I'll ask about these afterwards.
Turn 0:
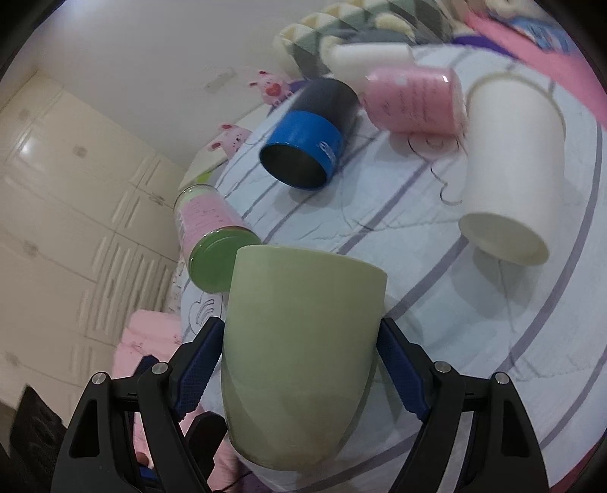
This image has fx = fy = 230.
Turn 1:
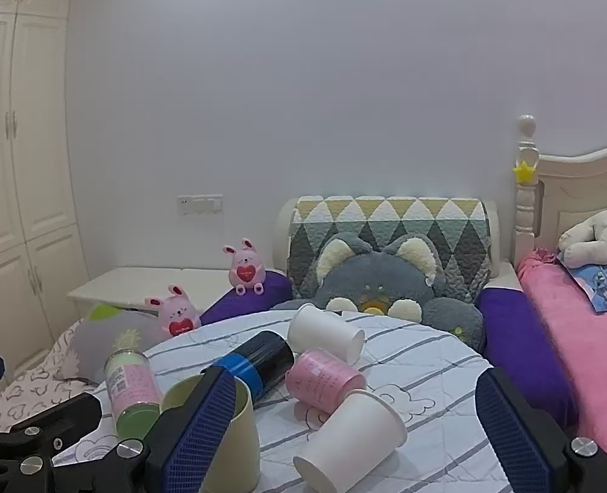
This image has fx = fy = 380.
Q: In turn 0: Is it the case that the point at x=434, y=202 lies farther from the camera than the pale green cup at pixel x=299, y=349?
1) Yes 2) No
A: 1
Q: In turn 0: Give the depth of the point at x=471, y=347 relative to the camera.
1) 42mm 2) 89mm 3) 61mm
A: 2
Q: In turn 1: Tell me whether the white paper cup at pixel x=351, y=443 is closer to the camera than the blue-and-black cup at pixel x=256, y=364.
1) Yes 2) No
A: 1
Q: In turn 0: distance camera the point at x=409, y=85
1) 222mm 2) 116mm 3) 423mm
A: 2
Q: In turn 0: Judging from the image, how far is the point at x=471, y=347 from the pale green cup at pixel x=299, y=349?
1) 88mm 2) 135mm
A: 1
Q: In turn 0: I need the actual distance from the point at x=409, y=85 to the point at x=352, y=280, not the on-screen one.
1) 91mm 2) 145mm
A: 2
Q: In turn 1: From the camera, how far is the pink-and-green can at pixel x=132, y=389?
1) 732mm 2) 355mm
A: 2
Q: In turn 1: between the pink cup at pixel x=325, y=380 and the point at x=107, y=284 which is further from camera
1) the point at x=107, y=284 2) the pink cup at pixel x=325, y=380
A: 1
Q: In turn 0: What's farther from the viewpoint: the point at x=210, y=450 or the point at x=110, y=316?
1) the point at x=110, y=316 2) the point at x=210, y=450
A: 1
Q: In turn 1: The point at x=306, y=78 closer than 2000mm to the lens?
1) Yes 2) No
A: 1
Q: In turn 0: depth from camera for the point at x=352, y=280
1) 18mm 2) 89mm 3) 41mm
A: 2
